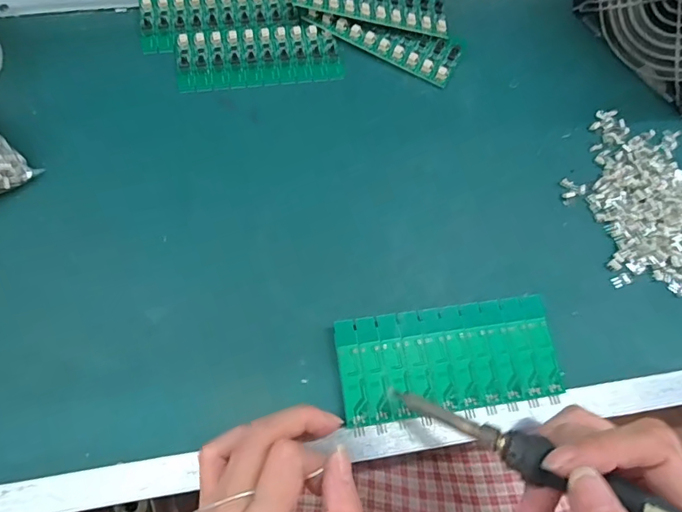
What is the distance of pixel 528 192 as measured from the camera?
0.340m

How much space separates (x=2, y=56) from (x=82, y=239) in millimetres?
193

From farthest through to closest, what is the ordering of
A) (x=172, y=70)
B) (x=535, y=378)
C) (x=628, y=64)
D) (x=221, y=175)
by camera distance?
(x=628, y=64) → (x=172, y=70) → (x=221, y=175) → (x=535, y=378)

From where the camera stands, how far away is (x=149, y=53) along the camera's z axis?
1.169 ft

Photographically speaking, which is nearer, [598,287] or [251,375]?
[251,375]

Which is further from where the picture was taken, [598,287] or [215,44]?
[215,44]

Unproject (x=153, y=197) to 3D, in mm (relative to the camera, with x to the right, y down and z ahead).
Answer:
(-136, -43, 304)

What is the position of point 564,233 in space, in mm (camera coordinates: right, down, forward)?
(166, -17, 334)

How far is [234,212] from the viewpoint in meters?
0.305

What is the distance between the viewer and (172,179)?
31.2cm

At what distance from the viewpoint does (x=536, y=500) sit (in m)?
0.218

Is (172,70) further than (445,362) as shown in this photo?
Yes

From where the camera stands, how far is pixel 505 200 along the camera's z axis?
334 mm

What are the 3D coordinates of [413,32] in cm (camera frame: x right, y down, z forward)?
(6.3, -19.9, 38.1)

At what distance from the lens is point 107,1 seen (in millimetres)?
374

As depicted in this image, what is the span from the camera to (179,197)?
30.7 centimetres

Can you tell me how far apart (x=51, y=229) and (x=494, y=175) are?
32.7 cm

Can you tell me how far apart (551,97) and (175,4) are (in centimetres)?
34.1

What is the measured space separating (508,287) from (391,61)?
212 millimetres

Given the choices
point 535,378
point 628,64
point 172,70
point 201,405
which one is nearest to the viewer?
point 201,405

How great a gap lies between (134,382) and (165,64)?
0.849ft

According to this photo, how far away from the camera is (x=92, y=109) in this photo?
0.331m

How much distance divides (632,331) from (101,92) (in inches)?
17.17
